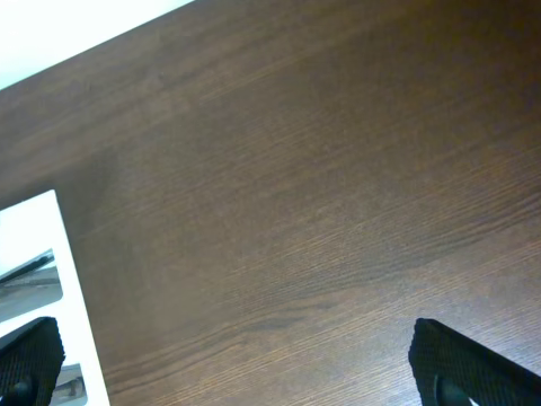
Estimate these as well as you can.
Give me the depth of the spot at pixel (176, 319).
384 mm.
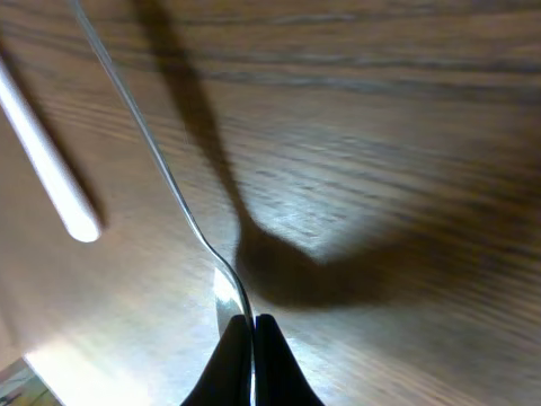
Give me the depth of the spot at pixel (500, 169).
57 mm.
